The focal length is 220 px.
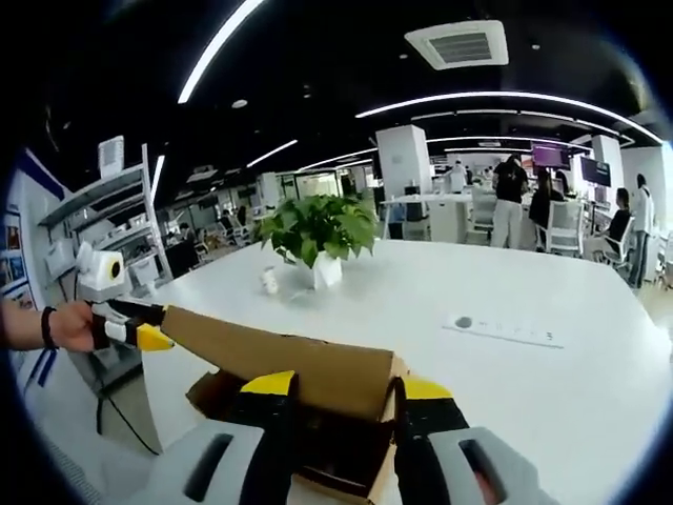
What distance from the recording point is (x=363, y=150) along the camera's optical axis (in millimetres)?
5304

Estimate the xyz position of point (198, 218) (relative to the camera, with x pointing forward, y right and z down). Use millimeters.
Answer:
(5008, -4033, -1453)

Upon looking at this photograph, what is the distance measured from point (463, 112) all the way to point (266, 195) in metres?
5.39

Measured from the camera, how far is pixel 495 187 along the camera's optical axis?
2.08 m

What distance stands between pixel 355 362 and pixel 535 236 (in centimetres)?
301.4

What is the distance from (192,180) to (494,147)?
27.587ft

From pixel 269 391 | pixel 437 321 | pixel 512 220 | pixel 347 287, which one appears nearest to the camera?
pixel 269 391

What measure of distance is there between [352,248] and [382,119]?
199.13 inches

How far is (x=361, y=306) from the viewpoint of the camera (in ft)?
1.91

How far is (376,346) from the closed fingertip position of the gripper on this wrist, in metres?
0.32

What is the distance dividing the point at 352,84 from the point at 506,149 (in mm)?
4828

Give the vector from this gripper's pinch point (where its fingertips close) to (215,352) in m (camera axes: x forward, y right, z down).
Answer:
(0.017, -0.114, 0.009)

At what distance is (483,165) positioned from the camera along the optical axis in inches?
195.38

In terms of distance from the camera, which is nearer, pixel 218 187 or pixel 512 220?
pixel 512 220

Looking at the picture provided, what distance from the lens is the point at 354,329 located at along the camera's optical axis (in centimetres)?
48.9

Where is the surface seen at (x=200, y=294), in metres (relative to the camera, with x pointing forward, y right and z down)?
(0.853, -0.658, 0.103)

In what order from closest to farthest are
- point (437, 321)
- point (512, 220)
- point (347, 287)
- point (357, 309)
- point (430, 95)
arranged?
point (437, 321), point (357, 309), point (347, 287), point (512, 220), point (430, 95)

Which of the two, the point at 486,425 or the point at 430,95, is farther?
the point at 430,95

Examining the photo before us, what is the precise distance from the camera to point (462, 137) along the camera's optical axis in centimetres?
468.4

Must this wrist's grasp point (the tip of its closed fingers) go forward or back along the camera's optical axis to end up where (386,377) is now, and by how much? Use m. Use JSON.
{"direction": "back", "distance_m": 0.030}

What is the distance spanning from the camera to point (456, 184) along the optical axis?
4.52m

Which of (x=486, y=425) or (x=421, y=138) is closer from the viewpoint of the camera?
(x=486, y=425)

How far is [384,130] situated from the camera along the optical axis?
182.85 inches

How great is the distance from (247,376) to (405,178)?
5.45m

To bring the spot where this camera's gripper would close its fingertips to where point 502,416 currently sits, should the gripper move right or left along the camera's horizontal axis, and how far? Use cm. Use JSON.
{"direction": "right", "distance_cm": 21.4}

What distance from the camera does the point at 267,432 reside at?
0.06 m

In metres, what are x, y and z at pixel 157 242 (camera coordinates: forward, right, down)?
(1.446, -1.678, -0.258)
